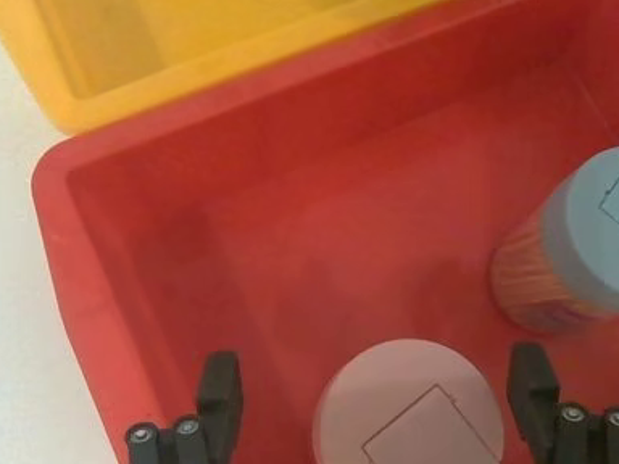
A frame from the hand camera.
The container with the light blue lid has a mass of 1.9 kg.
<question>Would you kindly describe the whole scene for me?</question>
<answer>A red bin fills most of the view, with part of a yellow bin beside it on a pale surface. Inside the red bin are a round object with a pale pink top and a container with a light blue lid. Two dark gripper fingers reach in from the bottom of the photo.</answer>
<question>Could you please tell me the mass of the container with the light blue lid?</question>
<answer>The container with the light blue lid has a mass of 1.9 kg.</answer>
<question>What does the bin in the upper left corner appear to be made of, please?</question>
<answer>Yellow plastic, it seems</answer>
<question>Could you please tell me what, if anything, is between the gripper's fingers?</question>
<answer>A round, pale pink-topped object</answer>
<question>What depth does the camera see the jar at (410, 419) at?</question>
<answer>It's 16.1 centimeters away.</answer>
